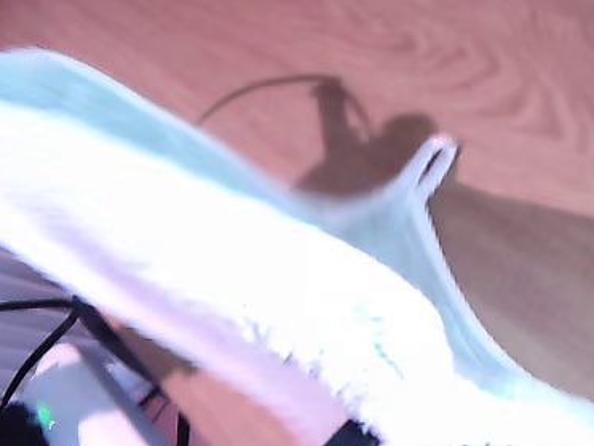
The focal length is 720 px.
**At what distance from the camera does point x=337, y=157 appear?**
It's about 46.4 cm away.

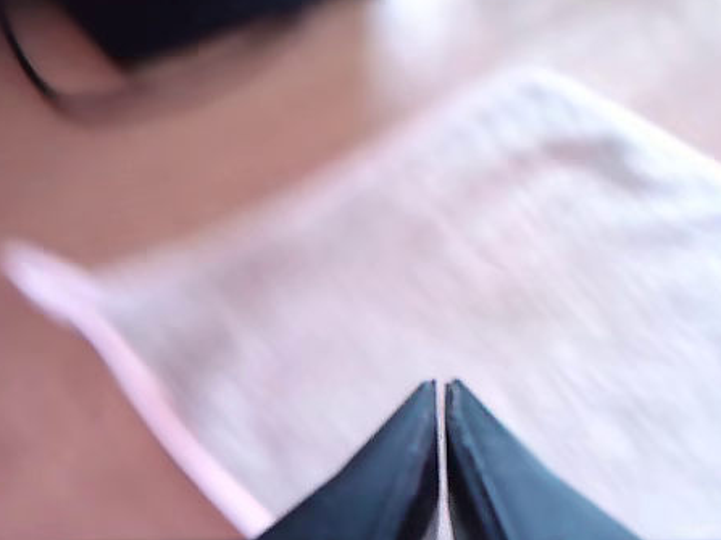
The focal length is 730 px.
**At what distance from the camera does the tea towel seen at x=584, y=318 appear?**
It's about 30.7 cm away.

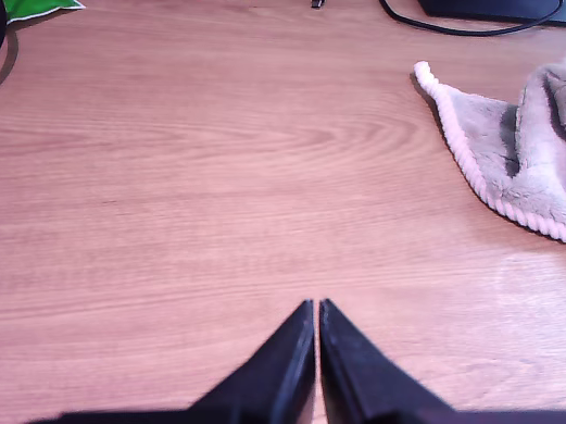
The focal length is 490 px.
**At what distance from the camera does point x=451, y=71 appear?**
It's about 39.0 cm away.

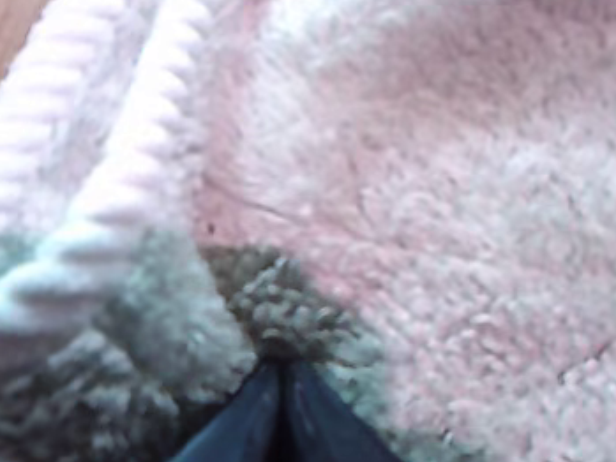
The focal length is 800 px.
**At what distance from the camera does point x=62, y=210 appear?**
It's about 11.2 cm away.

